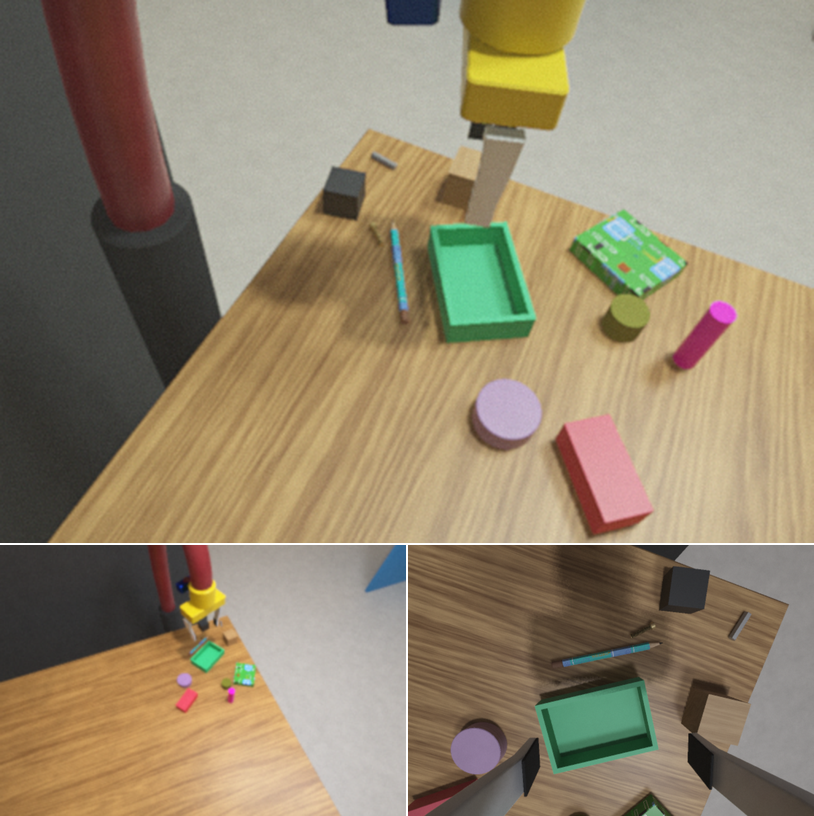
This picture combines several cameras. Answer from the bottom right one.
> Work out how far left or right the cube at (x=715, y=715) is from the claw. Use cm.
Around 10.3 cm to the right.
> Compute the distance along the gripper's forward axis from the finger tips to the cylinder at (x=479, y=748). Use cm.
10.7 cm more.
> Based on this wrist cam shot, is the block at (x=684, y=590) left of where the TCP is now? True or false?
False
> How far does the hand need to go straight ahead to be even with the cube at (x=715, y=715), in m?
0.086 m along the approach axis.
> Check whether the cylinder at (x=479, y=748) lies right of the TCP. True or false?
False
